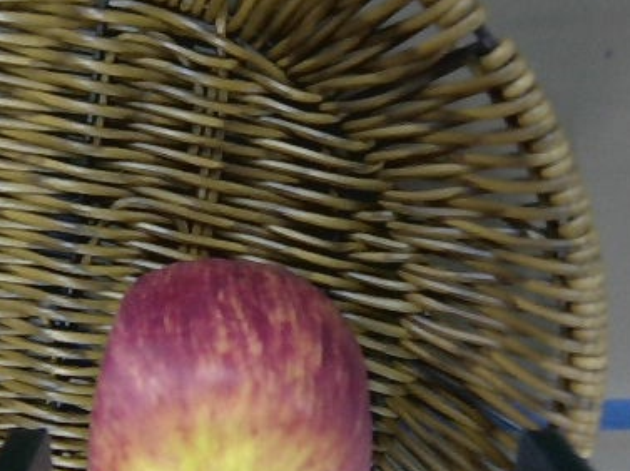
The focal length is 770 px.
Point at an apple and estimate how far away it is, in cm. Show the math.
Pixel: (229, 445)
Edges: (91, 429), (371, 429)
Apparent size = 371 − 91 = 280 px
Actual size ≈ 5.6 cm
Distance from the camera = focal length × actual size ÷ apparent size = 770 × 5.6 ÷ 280 = 15.4 cm
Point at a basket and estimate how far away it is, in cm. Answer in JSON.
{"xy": [19, 52], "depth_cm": 19.0}
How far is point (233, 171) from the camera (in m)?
0.196
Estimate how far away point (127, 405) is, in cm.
14.9
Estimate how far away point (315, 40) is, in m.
0.175
